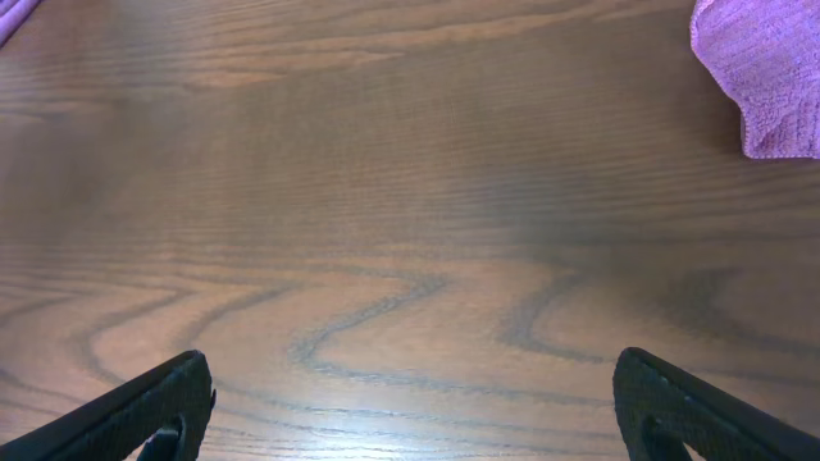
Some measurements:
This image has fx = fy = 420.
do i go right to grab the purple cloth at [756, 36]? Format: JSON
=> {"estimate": true}
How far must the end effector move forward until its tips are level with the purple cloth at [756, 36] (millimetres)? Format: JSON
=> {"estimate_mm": 199}
